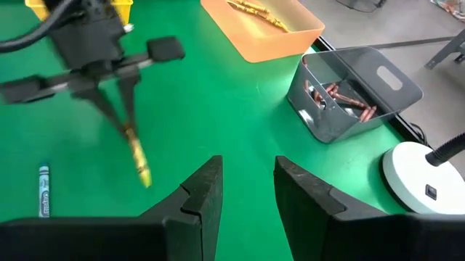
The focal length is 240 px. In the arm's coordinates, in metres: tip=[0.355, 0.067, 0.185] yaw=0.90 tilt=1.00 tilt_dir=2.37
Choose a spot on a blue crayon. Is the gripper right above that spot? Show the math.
Blue crayon: at (44, 170)
Spot straight below the gripper: (212, 245)
Offset right in the image: about -0.199 m
Offset up in the image: about 0.068 m
Image right, in the arm's axes = (cos(yaw), sin(yaw)) = (cos(0.90), sin(0.90)) = (0.622, 0.783)
Image up, in the arm's axes = (-sin(yaw), cos(yaw)) = (-0.783, 0.622)
Move = offset right * image right + offset up * image up = -0.199 * (0.622, 0.783) + 0.068 * (-0.783, 0.622) = (-0.177, -0.114) m
Target = tip + move = (0.355, 0.067) + (-0.177, -0.114) = (0.178, -0.047) m
Length of the move = sqrt((-0.177)^2 + (-0.114)^2) = 0.211 m
Lined up (within 0.02 m)? 0.211 >= 0.02, so no
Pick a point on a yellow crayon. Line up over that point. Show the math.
Yellow crayon: at (134, 143)
Spot straight below the gripper: (212, 245)
Offset right in the image: about -0.101 m
Offset up in the image: about 0.100 m
Image right, in the arm's axes = (cos(yaw), sin(yaw)) = (cos(0.90), sin(0.90)) = (0.622, 0.783)
Image up, in the arm's axes = (-sin(yaw), cos(yaw)) = (-0.783, 0.622)
Move = offset right * image right + offset up * image up = -0.101 * (0.622, 0.783) + 0.100 * (-0.783, 0.622) = (-0.141, -0.017) m
Target = tip + move = (0.355, 0.067) + (-0.141, -0.017) = (0.214, 0.050) m
Length of the move = sqrt((-0.141)^2 + (-0.017)^2) = 0.142 m
Lined up before the move (within 0.02 m)? 0.142 >= 0.02, so no
